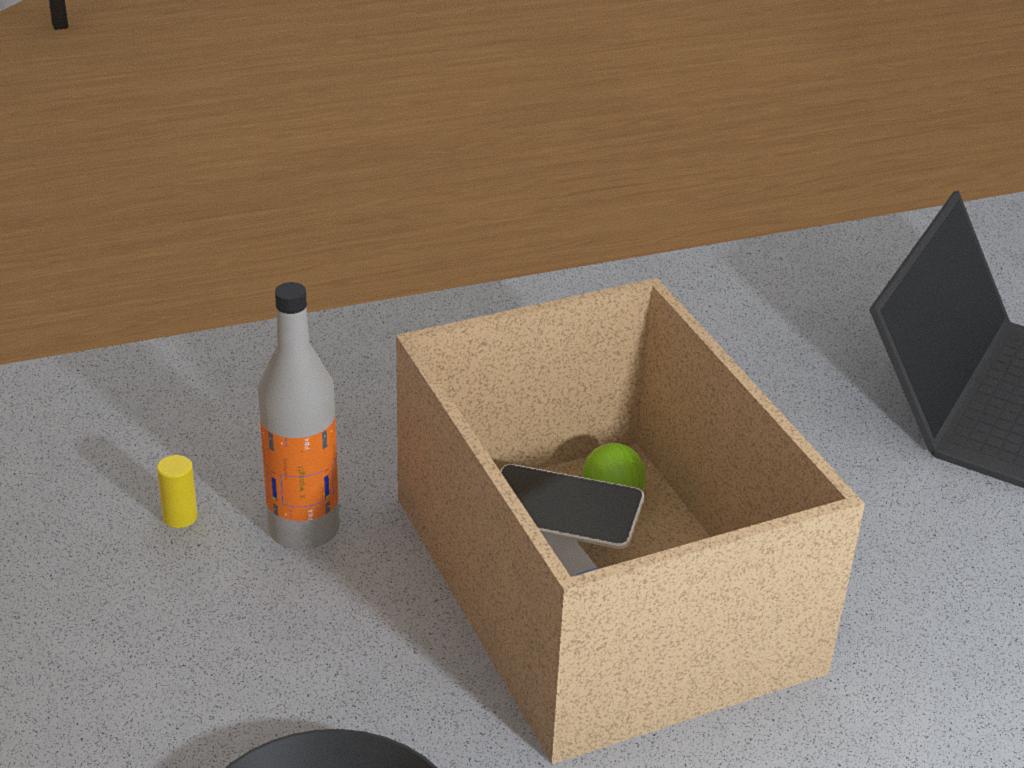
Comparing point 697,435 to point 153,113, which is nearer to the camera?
point 697,435

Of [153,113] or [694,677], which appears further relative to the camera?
[153,113]

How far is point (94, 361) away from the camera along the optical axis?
1.991 meters

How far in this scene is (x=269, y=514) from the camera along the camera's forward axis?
5.677 ft

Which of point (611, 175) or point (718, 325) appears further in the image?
point (611, 175)

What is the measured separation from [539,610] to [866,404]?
679mm

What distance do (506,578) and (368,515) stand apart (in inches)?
12.09

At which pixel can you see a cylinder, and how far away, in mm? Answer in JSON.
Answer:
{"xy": [177, 491], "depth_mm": 1724}

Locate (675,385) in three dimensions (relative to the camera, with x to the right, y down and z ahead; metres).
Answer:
(0.175, 0.002, 1.764)

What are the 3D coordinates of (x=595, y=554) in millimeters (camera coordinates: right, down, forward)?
(88, 180, 1739)

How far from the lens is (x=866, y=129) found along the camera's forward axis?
12.921ft

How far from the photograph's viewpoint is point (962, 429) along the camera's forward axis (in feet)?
6.289

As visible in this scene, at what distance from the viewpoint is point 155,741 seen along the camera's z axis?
4.985ft

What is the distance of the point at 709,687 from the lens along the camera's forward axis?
1546 mm

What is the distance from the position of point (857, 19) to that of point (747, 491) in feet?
10.078

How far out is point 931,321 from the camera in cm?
193.0

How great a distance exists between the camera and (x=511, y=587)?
150.9cm

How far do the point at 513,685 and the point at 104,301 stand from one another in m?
1.917
